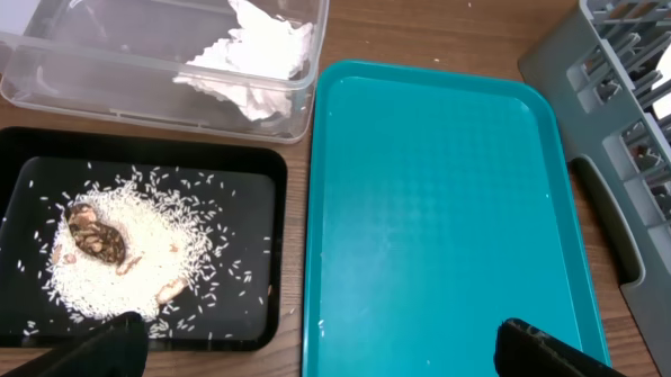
Among the teal tray seen at column 446, row 248 and the black tray seen at column 25, row 153, the end effector's fingertips are closer to the teal tray.
For alignment with the brown food scrap seen at column 172, row 288, the direction of travel is left.
The camera sees the brown food scrap seen at column 172, row 288 at a depth of 13 in.
